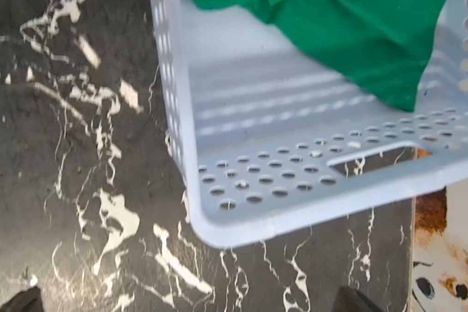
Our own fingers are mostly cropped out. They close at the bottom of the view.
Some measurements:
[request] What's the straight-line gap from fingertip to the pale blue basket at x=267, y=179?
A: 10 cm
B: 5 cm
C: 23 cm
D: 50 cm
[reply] A: 10 cm
